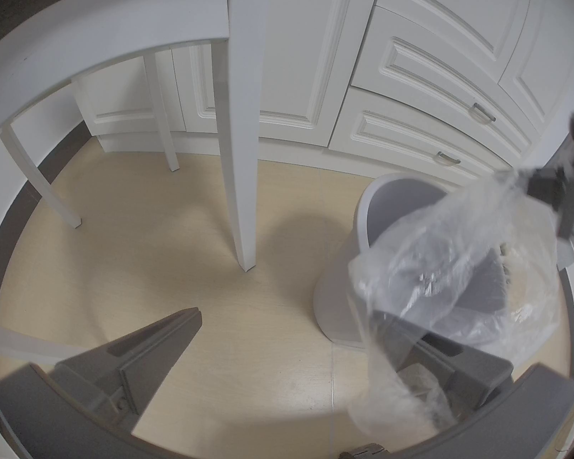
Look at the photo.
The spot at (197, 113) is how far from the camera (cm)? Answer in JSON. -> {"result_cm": 39.2}
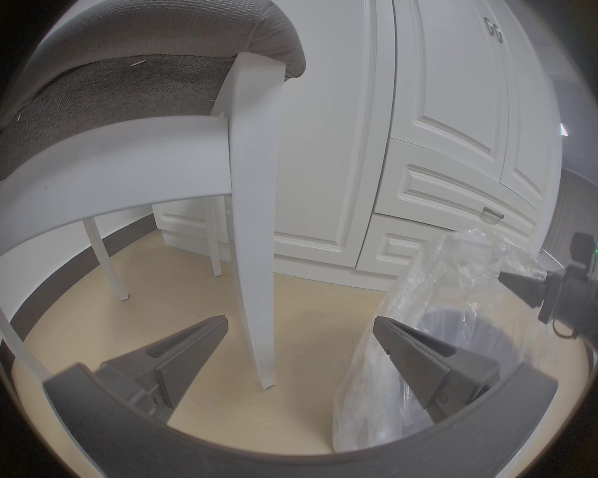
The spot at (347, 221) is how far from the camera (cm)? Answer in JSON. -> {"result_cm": 40.8}
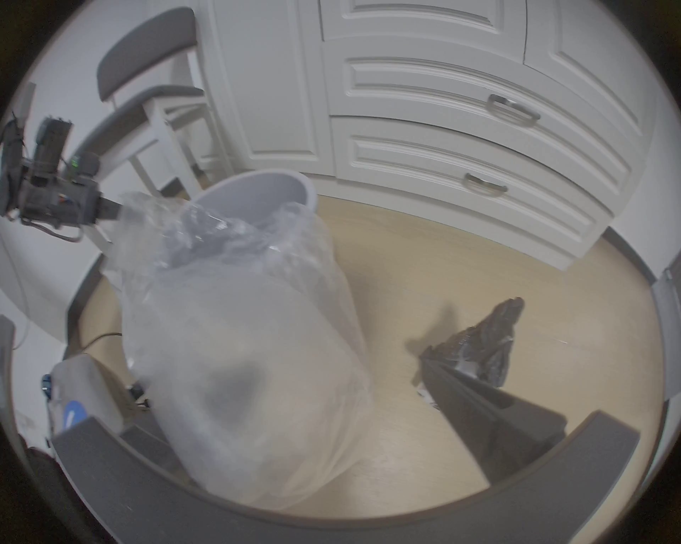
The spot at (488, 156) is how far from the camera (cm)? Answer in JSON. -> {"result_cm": 28.6}
